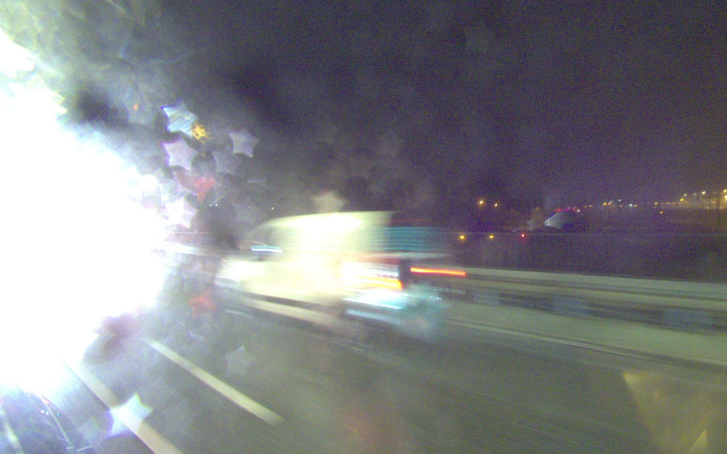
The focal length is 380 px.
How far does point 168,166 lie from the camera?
236 ft

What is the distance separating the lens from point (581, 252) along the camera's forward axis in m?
8.07

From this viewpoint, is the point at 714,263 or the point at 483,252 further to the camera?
the point at 714,263

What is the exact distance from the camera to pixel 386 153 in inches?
176

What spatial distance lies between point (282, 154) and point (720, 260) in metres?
76.5

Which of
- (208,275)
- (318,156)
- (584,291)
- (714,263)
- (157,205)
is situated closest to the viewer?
(318,156)

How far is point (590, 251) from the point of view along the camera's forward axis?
797cm

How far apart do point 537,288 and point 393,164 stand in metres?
3.09

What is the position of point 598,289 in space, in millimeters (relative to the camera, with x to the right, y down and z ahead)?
(3150, 809, 5211)

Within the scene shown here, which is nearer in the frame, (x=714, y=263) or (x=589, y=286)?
(x=589, y=286)

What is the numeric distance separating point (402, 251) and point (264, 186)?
72.8m

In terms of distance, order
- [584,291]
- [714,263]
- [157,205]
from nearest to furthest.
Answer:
1. [584,291]
2. [714,263]
3. [157,205]

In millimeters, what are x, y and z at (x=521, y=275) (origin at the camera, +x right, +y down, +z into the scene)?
(2432, 730, 5950)

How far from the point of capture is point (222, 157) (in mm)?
72382

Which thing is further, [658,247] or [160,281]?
[160,281]

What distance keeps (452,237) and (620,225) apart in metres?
5.12

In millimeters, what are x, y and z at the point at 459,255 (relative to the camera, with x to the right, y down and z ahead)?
(1111, 314, 4454)

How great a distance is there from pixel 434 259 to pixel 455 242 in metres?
0.55

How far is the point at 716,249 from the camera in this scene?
6.76m

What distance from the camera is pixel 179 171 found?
239ft

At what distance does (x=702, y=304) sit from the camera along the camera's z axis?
4.53 metres

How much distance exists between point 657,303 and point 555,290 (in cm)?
118

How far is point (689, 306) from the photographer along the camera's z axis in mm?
4760
